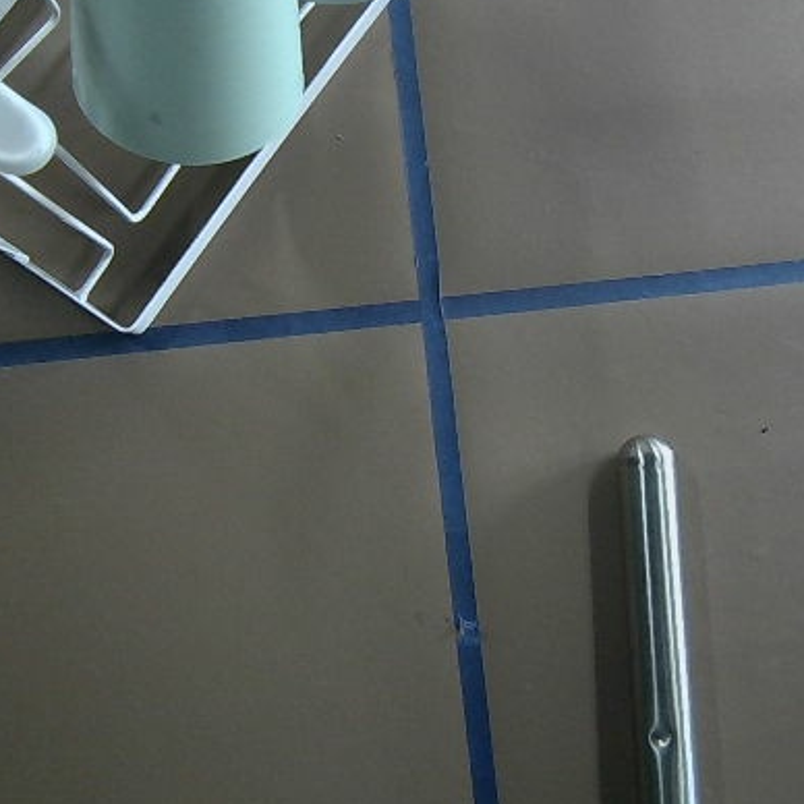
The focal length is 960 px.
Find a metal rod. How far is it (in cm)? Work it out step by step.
Position in the image: (668, 732)
Edge pixels: (634, 636), (685, 632)
Span in pixels = √((685 - 634)² + (636 - 632)²) = 51 px
Actual span ≈ 2.1 cm
Depth = focal length · actual span / span in pixels = 960 · 2.1 / 51 = 39.5 cm
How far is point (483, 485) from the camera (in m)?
0.403
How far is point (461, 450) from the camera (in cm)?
40.4
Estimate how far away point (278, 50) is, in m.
0.299
